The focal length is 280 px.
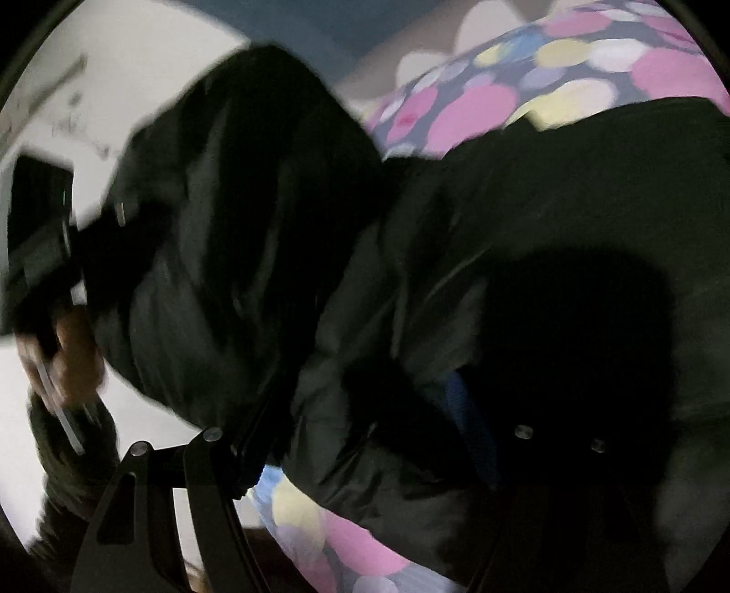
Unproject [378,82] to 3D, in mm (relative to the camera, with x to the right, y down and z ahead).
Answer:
(30, -685, 654)

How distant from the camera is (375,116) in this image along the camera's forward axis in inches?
23.80

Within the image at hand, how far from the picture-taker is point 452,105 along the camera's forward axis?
363 millimetres

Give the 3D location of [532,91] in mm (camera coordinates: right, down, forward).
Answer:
(212, -280, 236)

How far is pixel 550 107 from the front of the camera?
20.8cm

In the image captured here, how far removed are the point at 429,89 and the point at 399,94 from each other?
0.514ft

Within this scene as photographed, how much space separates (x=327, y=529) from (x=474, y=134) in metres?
0.465

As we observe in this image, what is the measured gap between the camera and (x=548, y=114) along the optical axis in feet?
0.682

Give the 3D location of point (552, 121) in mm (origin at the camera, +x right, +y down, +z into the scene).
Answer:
(196, -199, 201)

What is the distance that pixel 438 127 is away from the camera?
1.199 ft

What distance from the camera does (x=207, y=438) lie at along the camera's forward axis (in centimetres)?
7.2

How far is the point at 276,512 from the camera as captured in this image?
250mm

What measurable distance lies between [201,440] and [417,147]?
1.482 ft

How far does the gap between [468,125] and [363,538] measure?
0.475m

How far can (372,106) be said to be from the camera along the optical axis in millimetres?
679

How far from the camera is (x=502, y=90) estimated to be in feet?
0.927
